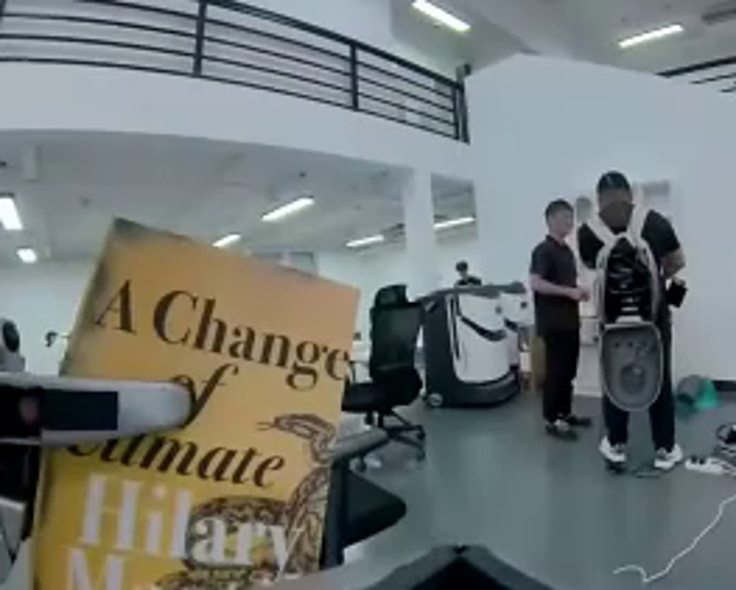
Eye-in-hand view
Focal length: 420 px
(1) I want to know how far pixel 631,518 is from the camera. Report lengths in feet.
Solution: Roughly 4.6 ft.
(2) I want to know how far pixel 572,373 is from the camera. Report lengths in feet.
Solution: Roughly 8.2 ft.
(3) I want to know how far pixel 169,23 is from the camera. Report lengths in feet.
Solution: Roughly 10.0 ft.
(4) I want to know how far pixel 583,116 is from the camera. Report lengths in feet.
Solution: Roughly 11.8 ft.
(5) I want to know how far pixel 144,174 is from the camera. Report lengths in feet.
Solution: Roughly 13.3 ft.
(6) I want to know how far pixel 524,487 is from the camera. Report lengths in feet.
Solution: Roughly 6.3 ft.
